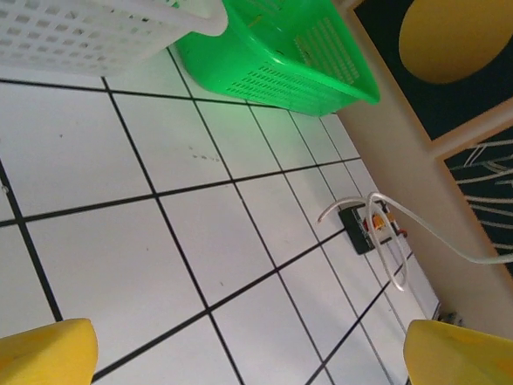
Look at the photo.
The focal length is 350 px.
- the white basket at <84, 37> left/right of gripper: Left
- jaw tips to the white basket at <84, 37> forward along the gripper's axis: 0.176 metres
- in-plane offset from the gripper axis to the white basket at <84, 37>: Left 0.105 metres; up 0.075 metres
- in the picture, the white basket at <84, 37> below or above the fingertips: Above
